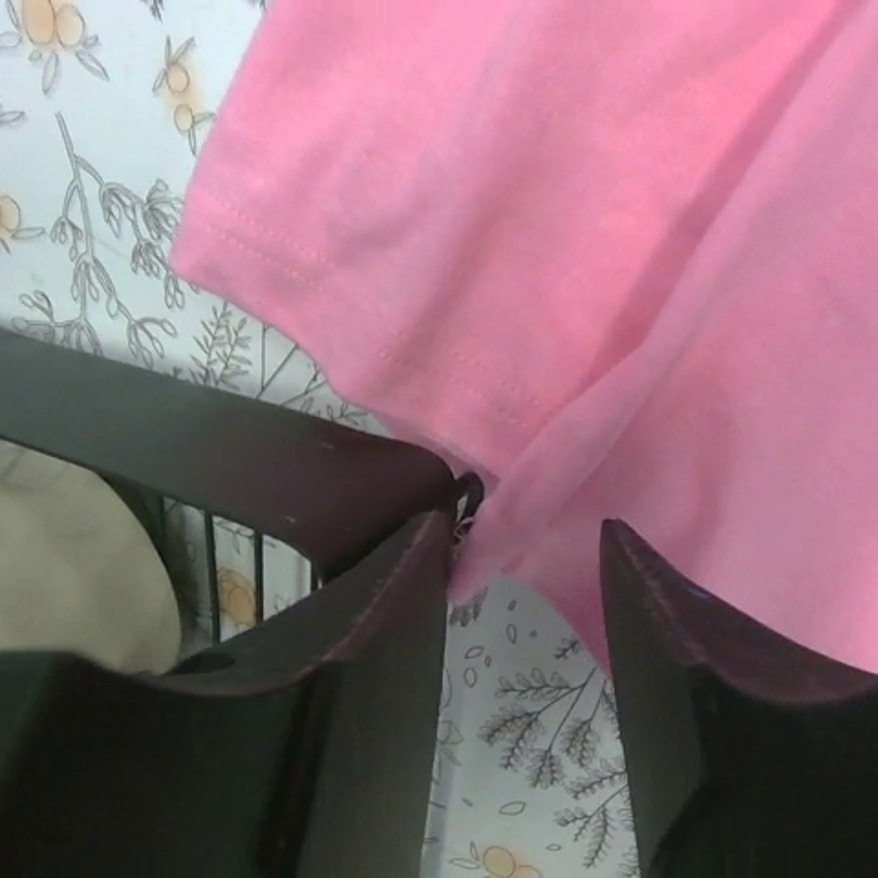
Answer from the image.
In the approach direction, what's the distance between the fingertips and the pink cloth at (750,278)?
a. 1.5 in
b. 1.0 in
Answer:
a
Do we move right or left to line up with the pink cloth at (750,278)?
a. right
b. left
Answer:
a
